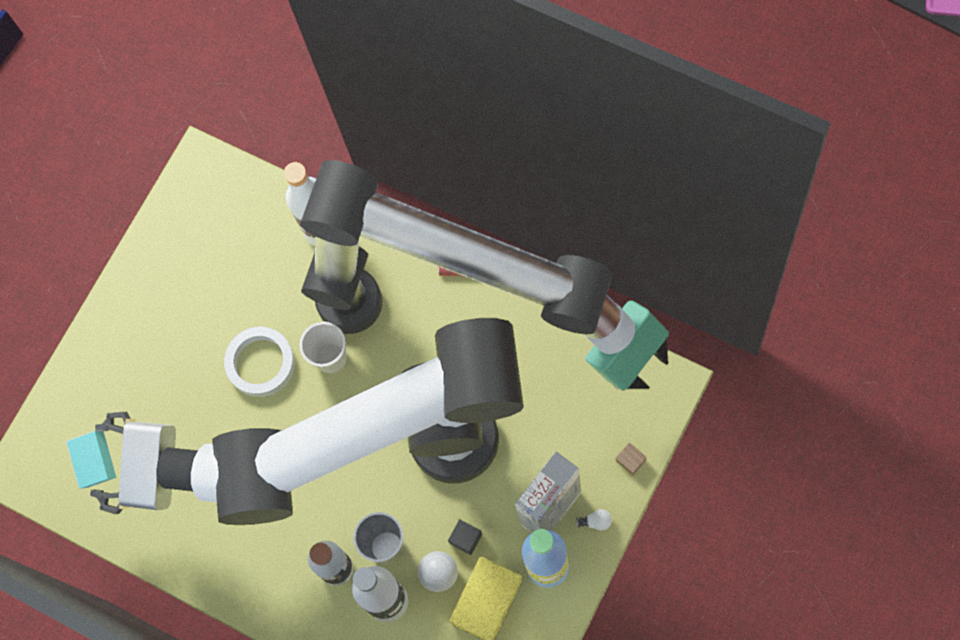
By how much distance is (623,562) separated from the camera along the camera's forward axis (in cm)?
322.5

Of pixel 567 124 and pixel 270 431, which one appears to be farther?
pixel 567 124

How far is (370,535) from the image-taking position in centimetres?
237.4

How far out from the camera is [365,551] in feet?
7.682

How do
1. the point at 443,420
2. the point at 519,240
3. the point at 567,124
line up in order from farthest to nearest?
the point at 519,240 > the point at 567,124 > the point at 443,420

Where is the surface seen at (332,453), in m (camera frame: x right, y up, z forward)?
(-0.190, -0.172, 2.128)

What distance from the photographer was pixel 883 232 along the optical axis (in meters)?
3.377

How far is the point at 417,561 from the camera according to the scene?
238.8 centimetres

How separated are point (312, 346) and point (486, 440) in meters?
0.298

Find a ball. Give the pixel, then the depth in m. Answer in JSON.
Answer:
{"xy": [437, 571], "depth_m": 2.325}

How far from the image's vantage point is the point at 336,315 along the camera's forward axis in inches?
97.20

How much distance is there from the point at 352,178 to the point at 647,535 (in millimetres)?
1435

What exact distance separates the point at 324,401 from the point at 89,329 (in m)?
0.385

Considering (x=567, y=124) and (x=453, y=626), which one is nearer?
(x=453, y=626)

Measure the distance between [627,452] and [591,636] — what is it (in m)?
0.906

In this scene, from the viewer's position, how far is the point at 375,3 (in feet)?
8.552

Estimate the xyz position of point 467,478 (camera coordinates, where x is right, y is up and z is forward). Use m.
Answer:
(-0.018, -0.229, 2.394)

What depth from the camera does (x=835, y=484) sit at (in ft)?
10.618

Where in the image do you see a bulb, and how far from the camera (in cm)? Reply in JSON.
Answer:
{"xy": [596, 520], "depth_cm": 235.8}
